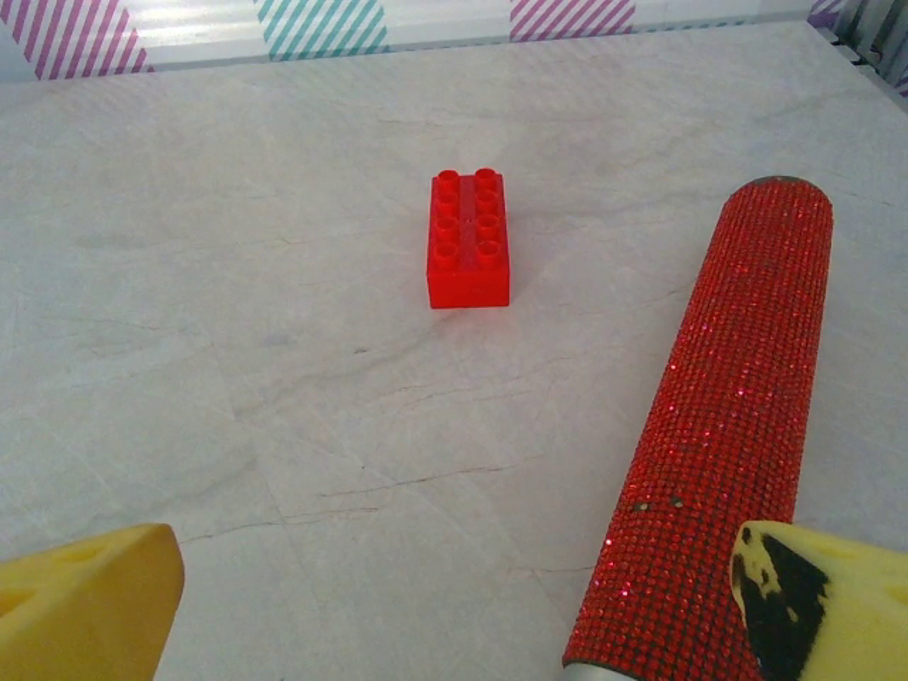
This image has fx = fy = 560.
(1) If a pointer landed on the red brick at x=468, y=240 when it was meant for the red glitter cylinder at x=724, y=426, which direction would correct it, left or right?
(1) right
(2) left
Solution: 1
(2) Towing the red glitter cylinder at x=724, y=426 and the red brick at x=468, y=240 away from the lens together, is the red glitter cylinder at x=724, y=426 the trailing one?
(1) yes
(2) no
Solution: 1
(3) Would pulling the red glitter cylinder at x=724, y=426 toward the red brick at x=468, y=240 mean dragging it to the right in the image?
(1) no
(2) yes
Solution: 1
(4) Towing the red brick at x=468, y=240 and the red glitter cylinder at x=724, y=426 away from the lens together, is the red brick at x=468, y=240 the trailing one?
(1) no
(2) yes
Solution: 1
